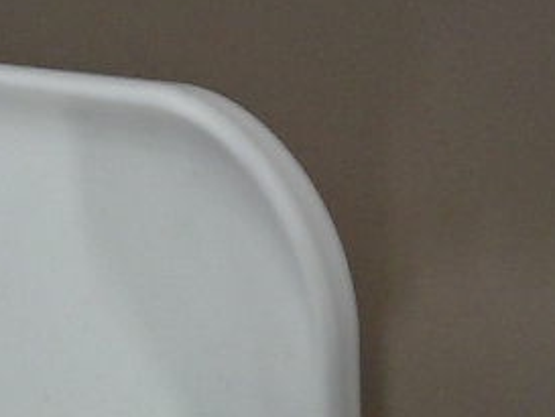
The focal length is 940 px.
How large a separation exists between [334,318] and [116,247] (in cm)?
5.8

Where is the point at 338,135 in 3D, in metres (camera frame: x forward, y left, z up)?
(0.236, -0.015, 0.018)

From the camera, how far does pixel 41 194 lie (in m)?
0.225

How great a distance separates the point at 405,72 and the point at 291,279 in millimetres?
68

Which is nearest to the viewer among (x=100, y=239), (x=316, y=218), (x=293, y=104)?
(x=316, y=218)

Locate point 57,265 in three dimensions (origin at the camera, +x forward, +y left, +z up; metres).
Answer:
(0.228, 0.053, -0.014)

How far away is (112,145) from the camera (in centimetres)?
20.8

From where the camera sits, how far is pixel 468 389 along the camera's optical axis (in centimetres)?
23.6

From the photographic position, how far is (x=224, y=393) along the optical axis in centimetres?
20.3

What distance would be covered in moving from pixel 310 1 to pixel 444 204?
0.197 feet

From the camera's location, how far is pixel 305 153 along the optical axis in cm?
24.1

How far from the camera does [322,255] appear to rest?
0.184 metres

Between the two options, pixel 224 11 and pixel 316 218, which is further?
pixel 224 11

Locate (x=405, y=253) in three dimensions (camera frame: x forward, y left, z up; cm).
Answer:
(23.5, -3.2, -1.1)

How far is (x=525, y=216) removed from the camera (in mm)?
220

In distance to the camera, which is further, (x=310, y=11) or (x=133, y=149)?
(x=310, y=11)

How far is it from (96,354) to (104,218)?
3.6 centimetres

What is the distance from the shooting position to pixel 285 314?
189 millimetres

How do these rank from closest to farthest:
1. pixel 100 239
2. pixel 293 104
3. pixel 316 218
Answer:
pixel 316 218 < pixel 100 239 < pixel 293 104

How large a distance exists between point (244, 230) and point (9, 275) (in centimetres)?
8.1

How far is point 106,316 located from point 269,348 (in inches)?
1.88

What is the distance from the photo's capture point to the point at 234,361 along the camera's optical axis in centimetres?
20.0

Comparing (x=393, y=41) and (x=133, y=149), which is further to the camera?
(x=393, y=41)
